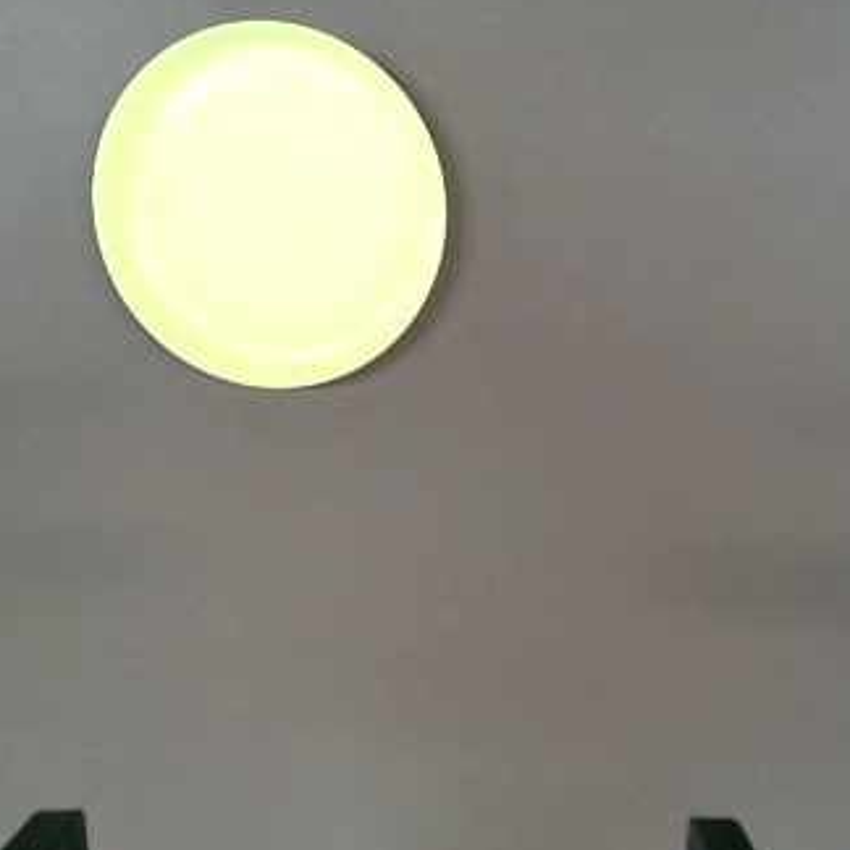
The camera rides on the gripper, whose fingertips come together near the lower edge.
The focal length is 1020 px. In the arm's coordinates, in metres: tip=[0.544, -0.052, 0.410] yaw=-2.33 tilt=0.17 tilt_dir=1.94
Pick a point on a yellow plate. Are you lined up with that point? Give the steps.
Yellow plate: pixel (268, 200)
Going straight down, the gripper lands at: (493, 382)
Gap right in the image ≈ -0.118 m
Gap up in the image ≈ 0.099 m
Image right, in the arm's axes = (cos(yaw), sin(yaw)) = (cos(-2.33), sin(-2.33)) = (-0.688, -0.725)
Image up, in the arm's axes = (-sin(yaw), cos(yaw)) = (0.725, -0.688)
Move = gap right × image right + gap up × image up = -0.118 × (-0.688, -0.725) + 0.099 × (0.725, -0.688) = (0.153, 0.017) m
Target = tip + move = (0.544, -0.052) + (0.153, 0.017) = (0.697, -0.035) m
Distance to move = √(0.153² + 0.017²) = 0.154 m
Lined up (within 0.02 m)? 0.154 ≥ 0.02, so no
